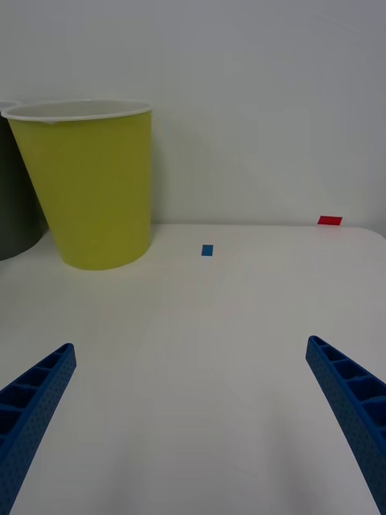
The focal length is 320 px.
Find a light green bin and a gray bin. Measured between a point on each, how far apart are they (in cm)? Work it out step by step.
Light green bin: at (97, 188), depth ≈ 42.5 cm
Gray bin: at (18, 205), depth ≈ 52.3 cm
Gap in the image plane ≈ 16.3 cm
Depth gap = 52.3 − 42.5 = 9.8 cm
Total distance = √(gap in the image plane² + depth gap²) = √(16.3² + 9.8²) = 19.0 cm
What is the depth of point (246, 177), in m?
0.572
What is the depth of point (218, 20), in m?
0.441
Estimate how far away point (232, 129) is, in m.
0.523
